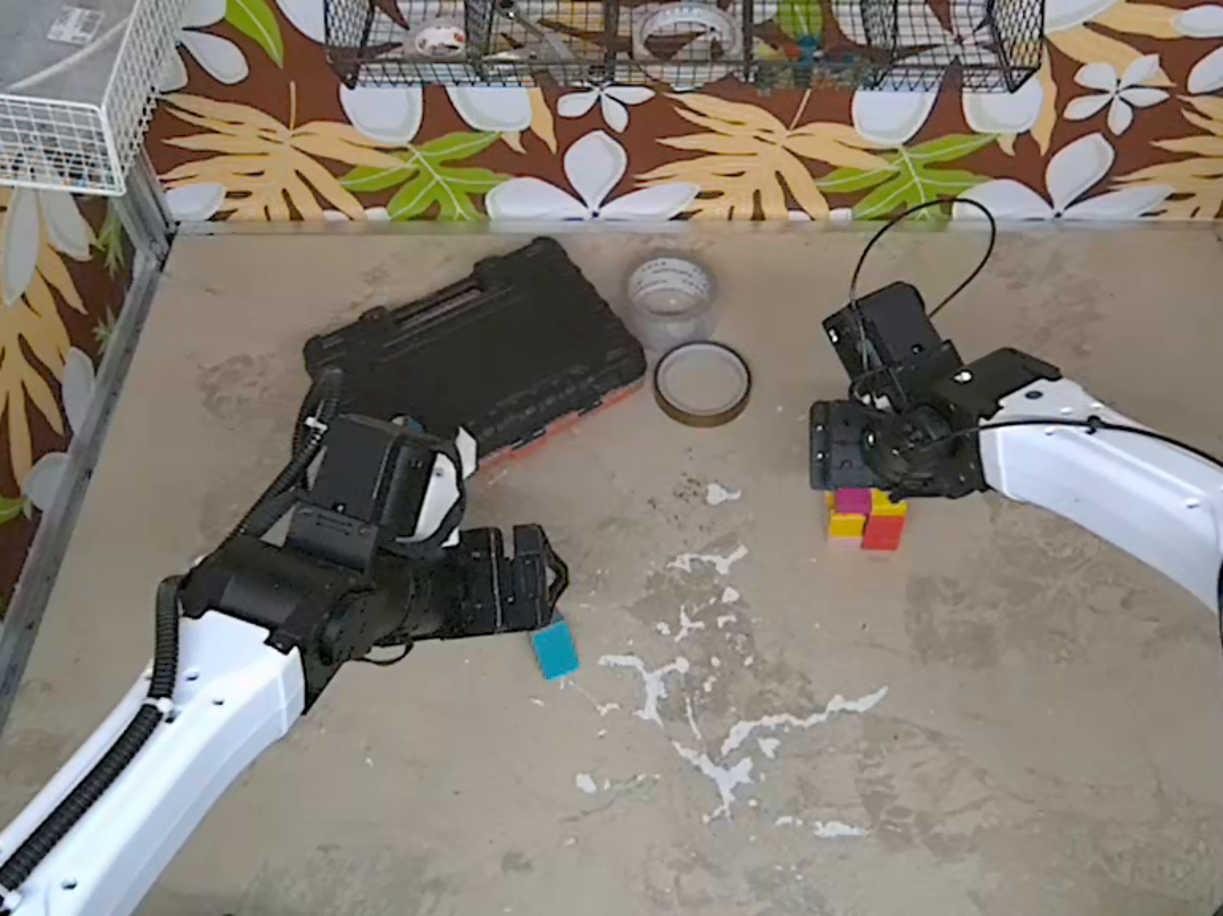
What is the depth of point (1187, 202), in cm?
124.8
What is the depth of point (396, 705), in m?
0.91
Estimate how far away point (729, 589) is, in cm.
96.8
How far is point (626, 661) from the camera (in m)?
0.93
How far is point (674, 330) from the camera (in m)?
1.12
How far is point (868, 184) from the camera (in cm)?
124.2
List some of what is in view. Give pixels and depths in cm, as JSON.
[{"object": "metal jar lid ring", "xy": [693, 373], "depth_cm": 110.5}]
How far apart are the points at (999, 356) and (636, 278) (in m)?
0.50
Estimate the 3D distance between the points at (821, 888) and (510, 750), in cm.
24.8
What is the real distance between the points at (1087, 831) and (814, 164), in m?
0.66
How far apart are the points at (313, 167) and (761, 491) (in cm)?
57.4
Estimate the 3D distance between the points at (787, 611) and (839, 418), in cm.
19.3
